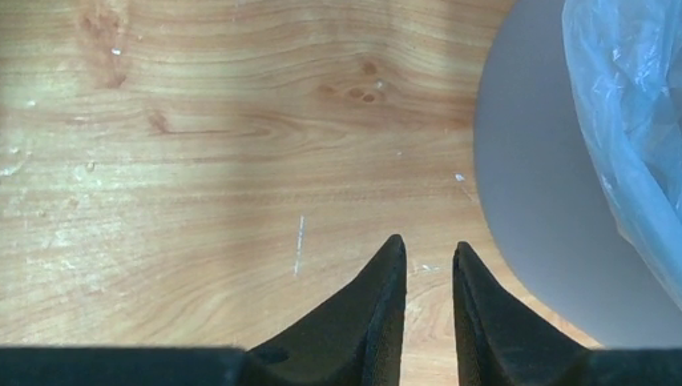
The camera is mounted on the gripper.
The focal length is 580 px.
Point 52,33 appears at a camera distance of 199 mm.
Of point 170,312 and point 391,258, the one farther from the camera is point 170,312.
From the viewpoint of this photo, point 196,205 is 215 mm away.
